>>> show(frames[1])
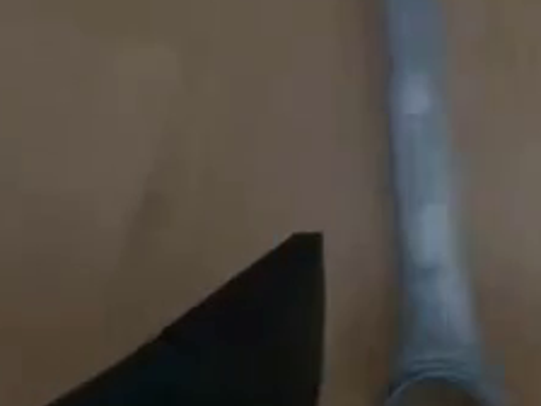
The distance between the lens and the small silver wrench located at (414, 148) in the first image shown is 152 mm.
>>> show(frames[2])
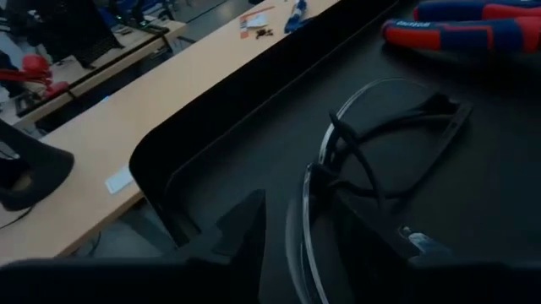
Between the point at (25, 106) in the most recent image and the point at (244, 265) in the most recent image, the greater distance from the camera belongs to the point at (25, 106) in the most recent image.
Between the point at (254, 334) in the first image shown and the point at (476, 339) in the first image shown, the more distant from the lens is the point at (476, 339) in the first image shown.
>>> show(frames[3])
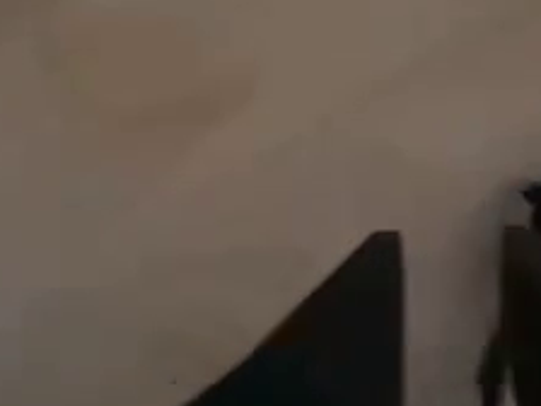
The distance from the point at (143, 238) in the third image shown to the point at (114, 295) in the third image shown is 12 mm.
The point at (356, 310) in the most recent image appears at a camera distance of 80 mm.
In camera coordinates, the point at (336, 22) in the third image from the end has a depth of 160 mm.
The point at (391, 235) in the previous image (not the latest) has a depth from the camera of 67 mm.
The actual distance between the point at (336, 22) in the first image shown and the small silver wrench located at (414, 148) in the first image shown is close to 31 mm.
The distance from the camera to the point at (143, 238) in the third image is 155 mm.
